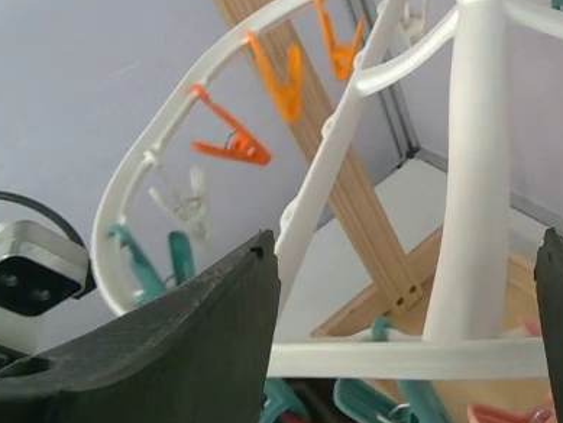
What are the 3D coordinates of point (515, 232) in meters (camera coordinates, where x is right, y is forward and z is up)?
(0.314, 0.798, -0.030)

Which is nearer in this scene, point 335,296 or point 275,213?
point 335,296

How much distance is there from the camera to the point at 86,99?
0.80 metres

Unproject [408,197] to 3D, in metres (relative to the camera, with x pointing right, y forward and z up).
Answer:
(0.195, 0.938, 0.021)

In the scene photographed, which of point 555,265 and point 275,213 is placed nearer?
point 555,265

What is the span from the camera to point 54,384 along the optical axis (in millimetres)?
71

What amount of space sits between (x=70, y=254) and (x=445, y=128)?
2.306 ft

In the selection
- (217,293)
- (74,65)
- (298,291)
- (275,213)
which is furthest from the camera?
(275,213)

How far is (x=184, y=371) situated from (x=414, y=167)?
3.053 ft

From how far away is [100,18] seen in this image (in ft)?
2.51

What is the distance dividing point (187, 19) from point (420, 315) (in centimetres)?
46.8

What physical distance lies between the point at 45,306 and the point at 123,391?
30.3 cm

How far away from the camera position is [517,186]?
83.6 centimetres

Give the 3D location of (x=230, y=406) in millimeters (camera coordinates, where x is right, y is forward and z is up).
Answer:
(-8, 113, -33)

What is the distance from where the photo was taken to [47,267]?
335 mm

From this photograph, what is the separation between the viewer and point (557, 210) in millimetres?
784

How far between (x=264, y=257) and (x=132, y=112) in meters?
0.73

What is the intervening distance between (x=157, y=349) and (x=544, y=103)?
0.69 meters

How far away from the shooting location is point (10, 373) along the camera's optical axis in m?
0.09

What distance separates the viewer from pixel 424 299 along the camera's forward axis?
0.78 m

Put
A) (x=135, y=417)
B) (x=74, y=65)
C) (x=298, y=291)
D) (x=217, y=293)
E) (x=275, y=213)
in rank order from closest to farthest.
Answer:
1. (x=135, y=417)
2. (x=217, y=293)
3. (x=74, y=65)
4. (x=298, y=291)
5. (x=275, y=213)

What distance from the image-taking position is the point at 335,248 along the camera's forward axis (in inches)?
36.08
